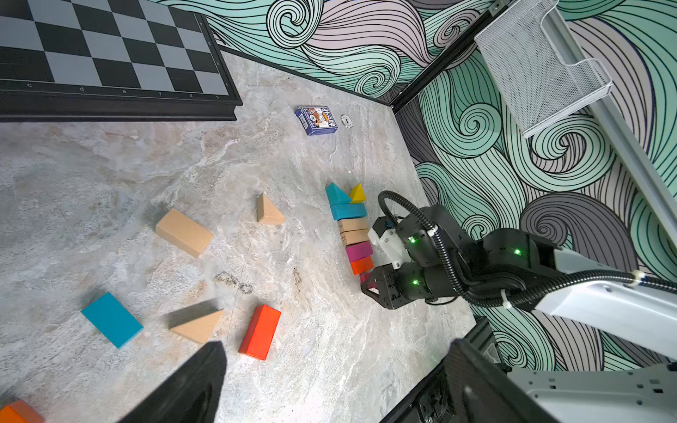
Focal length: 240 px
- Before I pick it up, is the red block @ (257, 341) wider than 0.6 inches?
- Yep.
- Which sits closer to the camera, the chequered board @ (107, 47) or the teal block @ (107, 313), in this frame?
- The teal block.
